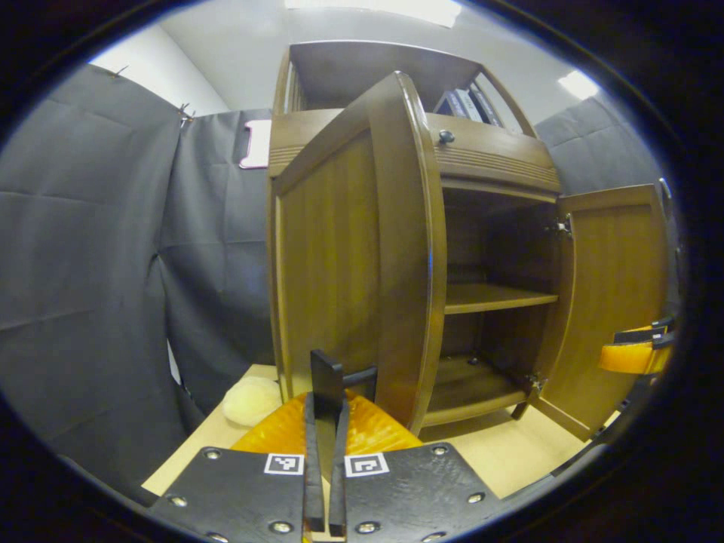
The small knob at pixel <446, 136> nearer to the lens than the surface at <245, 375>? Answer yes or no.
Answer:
yes
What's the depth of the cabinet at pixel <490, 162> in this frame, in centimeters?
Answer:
36.8 cm
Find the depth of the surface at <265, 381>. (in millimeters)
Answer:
593 mm
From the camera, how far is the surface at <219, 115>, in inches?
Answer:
34.0 in
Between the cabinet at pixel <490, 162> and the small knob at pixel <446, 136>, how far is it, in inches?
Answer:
4.1 in
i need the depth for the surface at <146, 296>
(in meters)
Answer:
0.670 m
